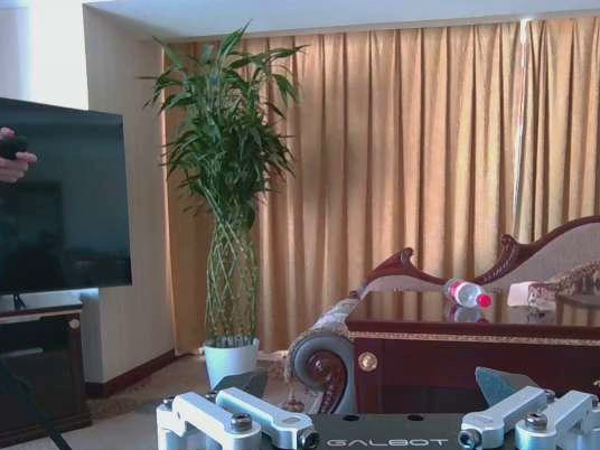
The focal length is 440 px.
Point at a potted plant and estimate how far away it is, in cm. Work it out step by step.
Pixel: (231, 156)
Edges: (209, 379), (225, 38)
Span in pixels = √((225 − 209)² + (379 − 38)²) = 341 px
Real span ≈ 188.1 cm
Distance = focal length × real span / span in pixels = 440 × 188.1 / 341 = 242.7 cm
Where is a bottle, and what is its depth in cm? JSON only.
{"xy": [467, 293], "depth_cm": 113.9}
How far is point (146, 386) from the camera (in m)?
2.817
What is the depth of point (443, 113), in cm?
295.8
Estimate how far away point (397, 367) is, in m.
1.007
